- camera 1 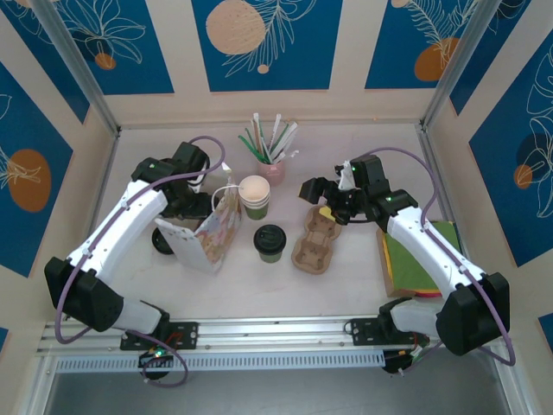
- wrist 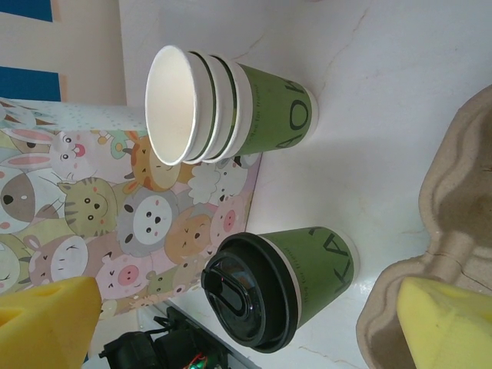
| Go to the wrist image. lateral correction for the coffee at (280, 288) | 2.2 cm right |
